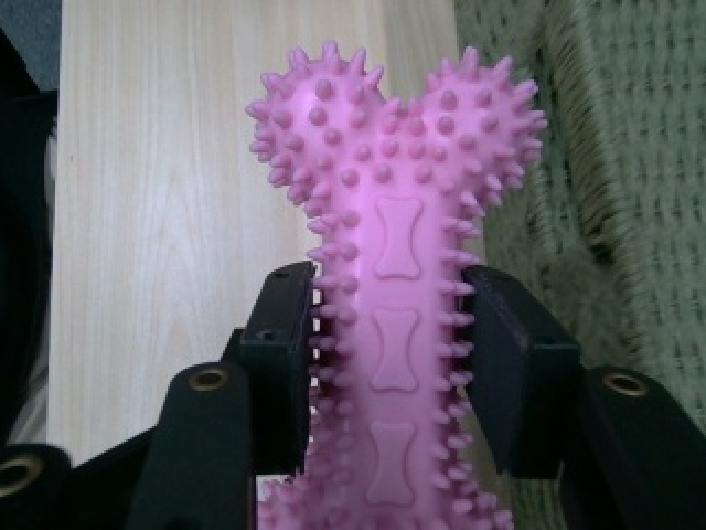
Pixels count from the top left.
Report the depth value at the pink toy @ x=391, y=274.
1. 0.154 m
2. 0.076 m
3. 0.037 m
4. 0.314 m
2.
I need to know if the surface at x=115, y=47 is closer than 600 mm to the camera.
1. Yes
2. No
1.
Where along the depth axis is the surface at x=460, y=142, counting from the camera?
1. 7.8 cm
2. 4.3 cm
1.
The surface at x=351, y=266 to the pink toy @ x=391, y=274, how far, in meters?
0.007 m.
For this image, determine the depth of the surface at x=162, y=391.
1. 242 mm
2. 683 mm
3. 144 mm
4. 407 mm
1.
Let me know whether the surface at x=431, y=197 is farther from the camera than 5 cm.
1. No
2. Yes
2.
